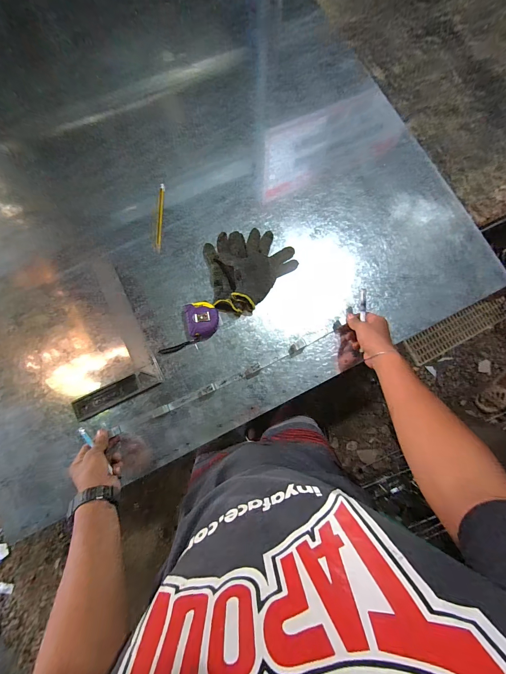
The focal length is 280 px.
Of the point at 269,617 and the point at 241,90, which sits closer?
the point at 269,617

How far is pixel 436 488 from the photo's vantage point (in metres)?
0.337

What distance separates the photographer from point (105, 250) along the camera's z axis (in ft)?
2.135

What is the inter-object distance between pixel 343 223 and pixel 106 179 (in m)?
0.588

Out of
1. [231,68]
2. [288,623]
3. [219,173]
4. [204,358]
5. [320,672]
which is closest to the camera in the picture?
[320,672]

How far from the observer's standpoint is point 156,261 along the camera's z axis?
651 millimetres

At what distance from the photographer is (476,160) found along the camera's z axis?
70.5 cm

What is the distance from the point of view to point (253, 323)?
2.070 feet

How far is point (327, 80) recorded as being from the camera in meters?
0.752

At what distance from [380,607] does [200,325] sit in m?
0.494

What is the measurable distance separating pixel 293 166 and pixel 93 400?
71.3 centimetres

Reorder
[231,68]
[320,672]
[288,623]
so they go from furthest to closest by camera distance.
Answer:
1. [231,68]
2. [288,623]
3. [320,672]

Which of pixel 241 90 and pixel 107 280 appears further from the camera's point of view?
pixel 241 90

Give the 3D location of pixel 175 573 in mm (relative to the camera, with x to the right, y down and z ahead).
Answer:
(-81, 249, 299)

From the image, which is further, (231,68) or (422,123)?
(231,68)

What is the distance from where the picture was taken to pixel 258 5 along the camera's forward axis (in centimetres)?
111.0

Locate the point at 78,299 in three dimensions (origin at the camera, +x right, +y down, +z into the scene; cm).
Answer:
(-41.6, -8.9, 67.6)

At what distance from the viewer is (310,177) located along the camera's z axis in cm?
69.6

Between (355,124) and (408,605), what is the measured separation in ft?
2.973

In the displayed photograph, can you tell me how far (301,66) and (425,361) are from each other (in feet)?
4.210

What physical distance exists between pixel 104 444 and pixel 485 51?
1.326 meters

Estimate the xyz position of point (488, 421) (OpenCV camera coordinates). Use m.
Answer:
(1.090, 0.391, 1.314)

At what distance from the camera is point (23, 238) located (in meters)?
1.483
